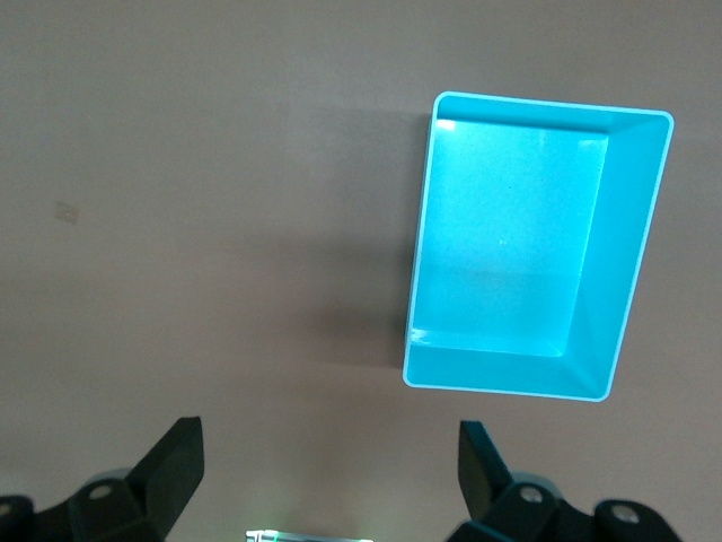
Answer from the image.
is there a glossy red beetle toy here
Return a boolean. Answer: False
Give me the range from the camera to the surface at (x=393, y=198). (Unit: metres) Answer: 0.55
